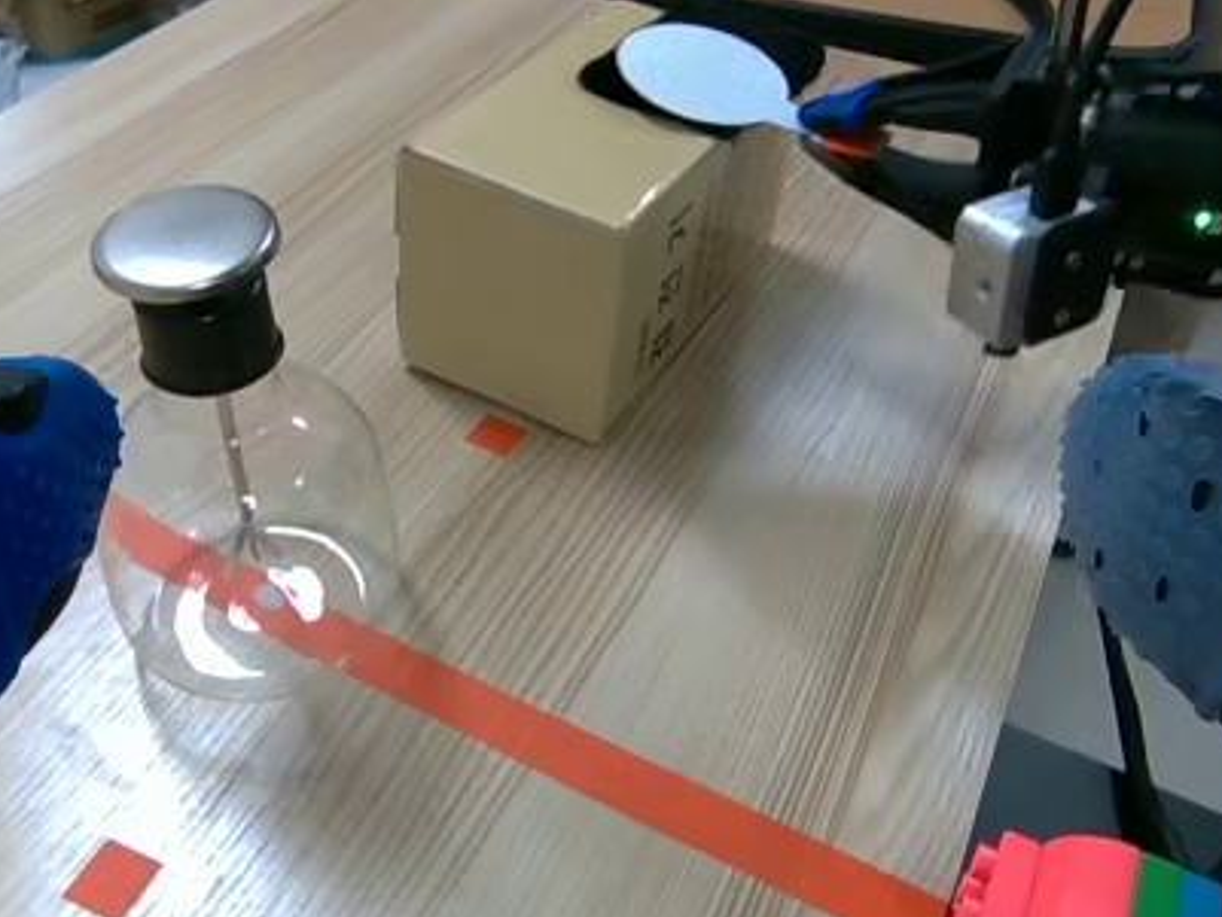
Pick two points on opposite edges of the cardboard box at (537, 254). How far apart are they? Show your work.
Actual size ≈ 14.1 cm
Edge pixels: (430, 374), (661, 119)
Size in the image = √((661 - 430)² + (374 - 119)²) = 344 px
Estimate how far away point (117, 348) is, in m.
0.522
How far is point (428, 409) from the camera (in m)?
0.495
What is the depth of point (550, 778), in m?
0.365
